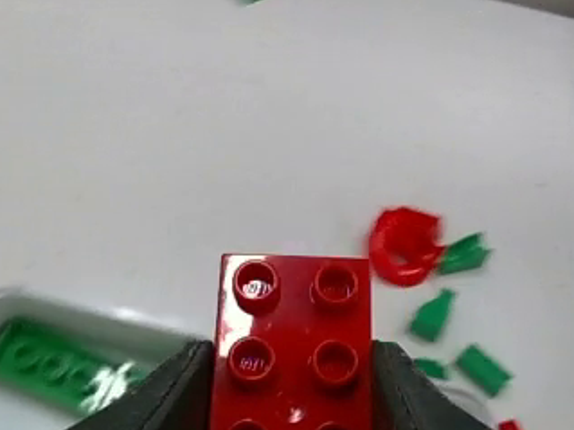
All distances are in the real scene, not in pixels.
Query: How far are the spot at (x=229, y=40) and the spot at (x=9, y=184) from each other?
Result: 21.1 cm
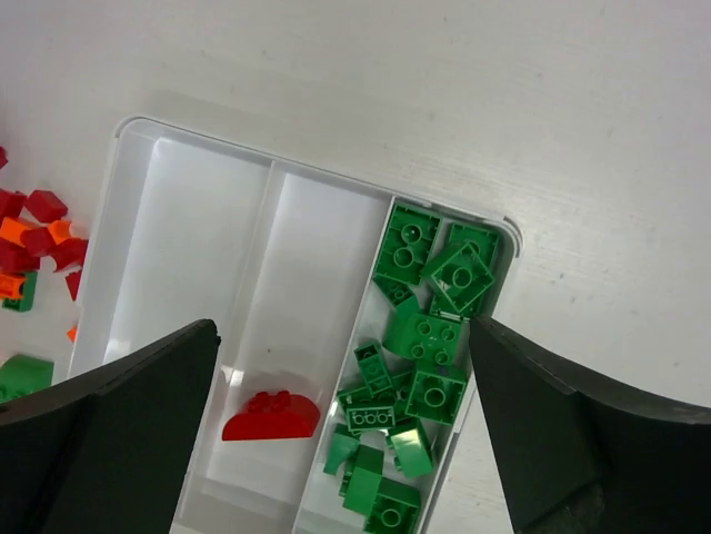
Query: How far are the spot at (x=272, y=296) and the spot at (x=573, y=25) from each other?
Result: 28.0 cm
